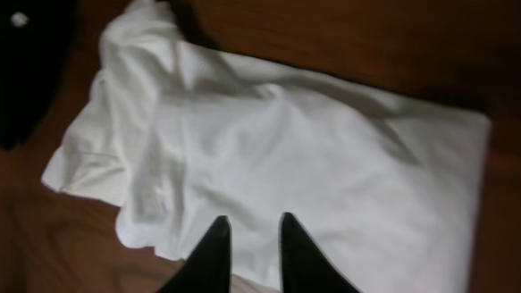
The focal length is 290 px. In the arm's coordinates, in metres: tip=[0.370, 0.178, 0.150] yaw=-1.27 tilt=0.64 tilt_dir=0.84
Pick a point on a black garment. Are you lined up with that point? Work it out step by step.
Black garment: pixel (16, 53)
Going straight down, the gripper lands at: (318, 194)
Gap right in the picture ≈ -0.351 m
Gap up in the picture ≈ 0.153 m
Picture right, in the arm's axes = (cos(yaw), sin(yaw)) = (cos(-1.27), sin(-1.27)) = (0.296, -0.955)
Picture up, in the arm's axes = (-sin(yaw), cos(yaw)) = (0.955, 0.296)
Move = gap right × picture right + gap up × picture up = -0.351 × (0.296, -0.955) + 0.153 × (0.955, 0.296) = (0.042, 0.380) m
New position = tip + move = (0.370, 0.178) + (0.042, 0.380) = (0.412, 0.558) m
Length of the move = √(0.042² + 0.380²) = 0.382 m
Lined up (within 0.02 m)? 0.382 ≥ 0.02, so no
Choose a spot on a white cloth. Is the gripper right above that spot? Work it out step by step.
White cloth: pixel (213, 133)
Going straight down, the gripper lands at: (318, 194)
Gap right in the picture ≈ -0.092 m
Gap up in the picture ≈ 0.051 m
Picture right, in the arm's axes = (cos(yaw), sin(yaw)) = (cos(-1.27), sin(-1.27)) = (0.296, -0.955)
Picture up, in the arm's axes = (-sin(yaw), cos(yaw)) = (0.955, 0.296)
Move = gap right × picture right + gap up × picture up = -0.092 × (0.296, -0.955) + 0.051 × (0.955, 0.296) = (0.021, 0.103) m
New position = tip + move = (0.370, 0.178) + (0.021, 0.103) = (0.391, 0.281) m
Length of the move = √(0.021² + 0.103²) = 0.105 m
Lined up (within 0.02 m)? 0.105 ≥ 0.02, so no
